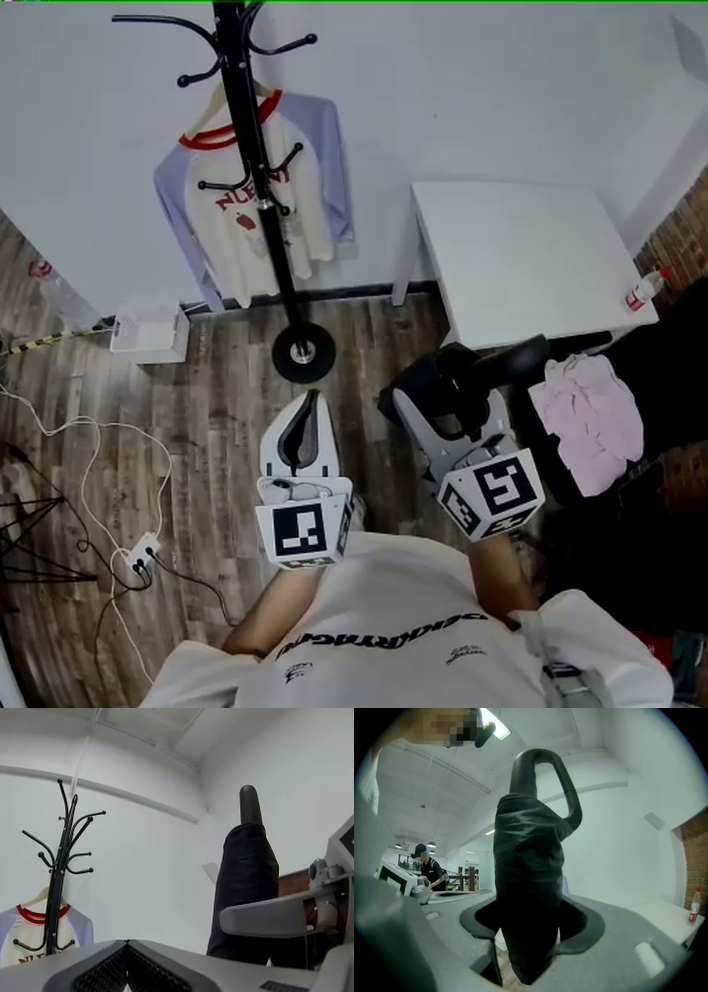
depth to point (167, 960) (centimeters): 7.3
the coat rack at (66, 862) z distance from camera (centimeters): 51.9
depth at point (187, 961) (centimeters): 7.3
point (73, 921) or point (172, 768) farther away: point (172, 768)
the coat rack at (66, 862) / point (149, 938) distance (centimeters): 77.1
point (172, 768) distance from point (167, 960) (centimeters): 204.1
point (132, 891) observed depth (centimeters): 99.3
point (149, 938) range from camera (centimeters): 94.2
